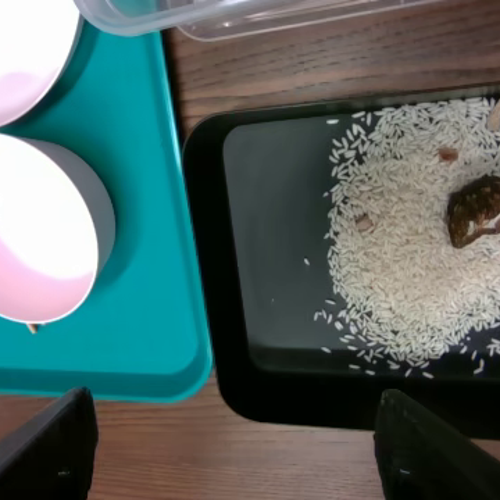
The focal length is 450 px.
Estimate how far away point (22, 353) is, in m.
0.367
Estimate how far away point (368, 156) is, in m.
0.244
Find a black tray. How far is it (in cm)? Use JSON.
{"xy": [257, 165], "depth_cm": 26.3}
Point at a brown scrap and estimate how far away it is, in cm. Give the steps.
Position in the image: (479, 203)
Endpoints: (476, 181), (497, 232)
Span in pixels = √((497 − 476)² + (232 − 181)²) = 55 px
Real span ≈ 2.9 cm
Depth = focal length × real span ÷ span in pixels = 450 × 2.9 ÷ 55 = 23.7 cm
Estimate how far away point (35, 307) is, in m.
0.292
